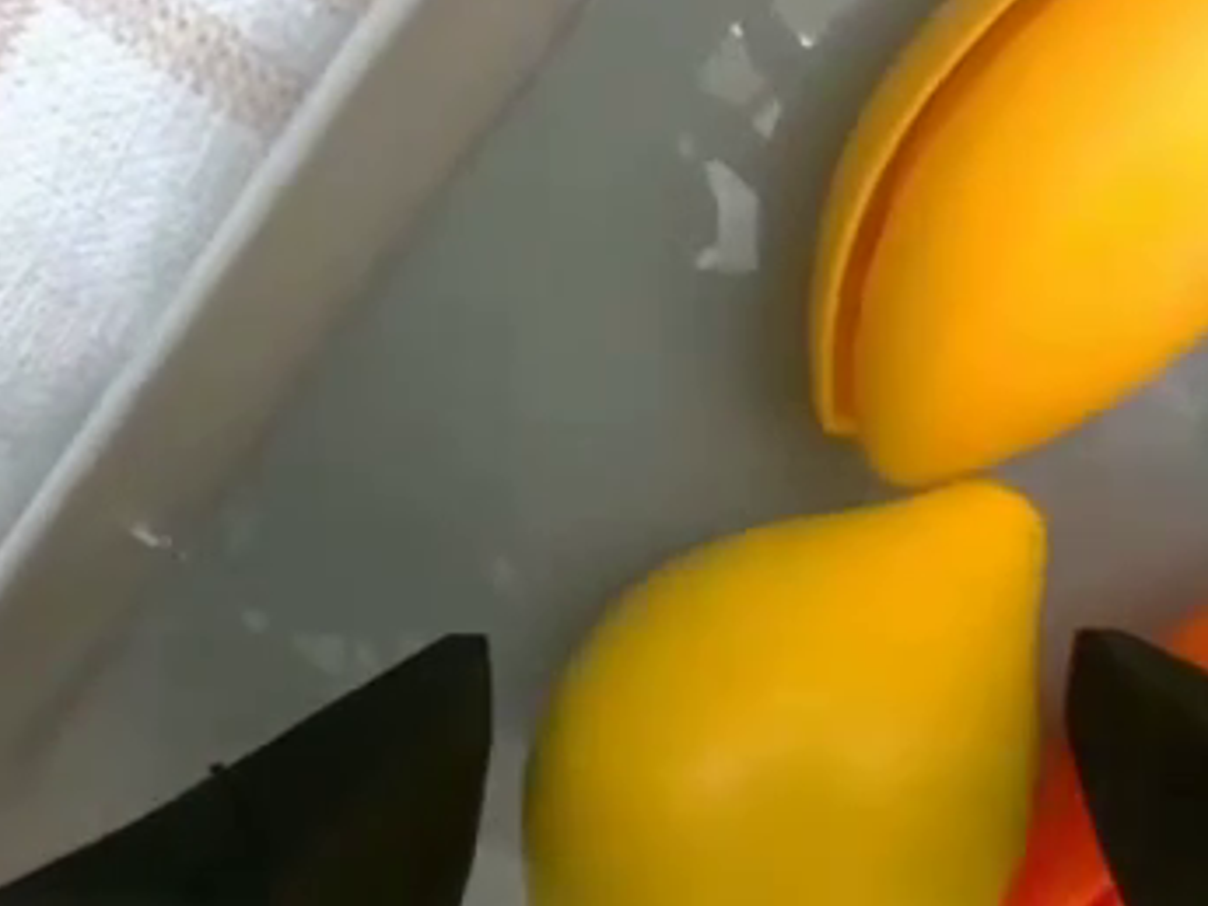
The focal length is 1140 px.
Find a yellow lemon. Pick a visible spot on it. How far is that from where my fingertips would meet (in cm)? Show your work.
Where the fingertips would meet: pixel (778, 686), depth ~ 10.9 cm
Yellow lemon: pixel (782, 771), depth ~ 8.9 cm
Forward = object depth - fingertip depth = 8.9 - 10.9 = -2.0 cm
Right of the fingertips ~ -0.2 cm
Down from the fingertips ~ 0.3 cm
Distance = sqrt(forward**2 + right**2 + down**2) = sqrt((-2.0)**2 + (-0.2)**2 + 0.3**2) = 2.0 cm
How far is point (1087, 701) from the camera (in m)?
0.100
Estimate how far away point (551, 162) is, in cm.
10.2
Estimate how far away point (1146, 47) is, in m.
0.078
